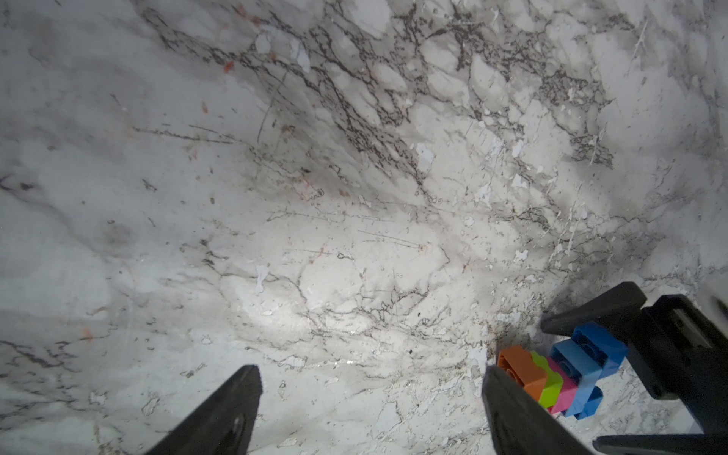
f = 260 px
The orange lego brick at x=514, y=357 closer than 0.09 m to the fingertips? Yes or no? No.
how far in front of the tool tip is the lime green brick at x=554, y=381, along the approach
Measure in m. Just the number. 0.068
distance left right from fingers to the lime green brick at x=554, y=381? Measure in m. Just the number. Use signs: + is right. +0.149
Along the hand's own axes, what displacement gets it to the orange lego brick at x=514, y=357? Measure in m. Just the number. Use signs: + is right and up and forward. [+0.121, -0.093, +0.081]
